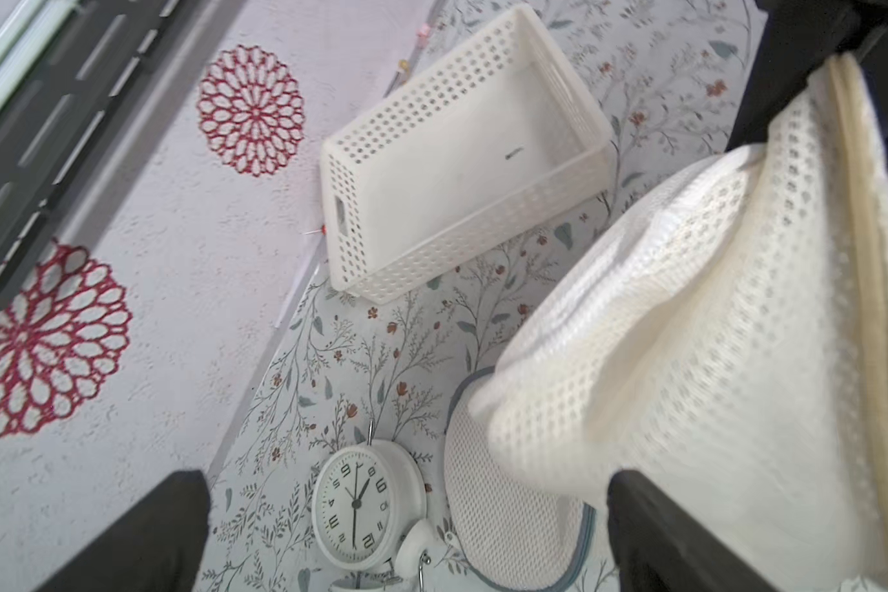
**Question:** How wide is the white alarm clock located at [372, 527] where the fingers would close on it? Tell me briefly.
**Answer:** It measures about 113 millimetres.

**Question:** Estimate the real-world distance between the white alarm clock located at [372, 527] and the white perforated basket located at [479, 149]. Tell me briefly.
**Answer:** roughly 432 millimetres

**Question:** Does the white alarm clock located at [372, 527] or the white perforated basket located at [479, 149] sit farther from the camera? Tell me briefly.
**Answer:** The white perforated basket is farther.

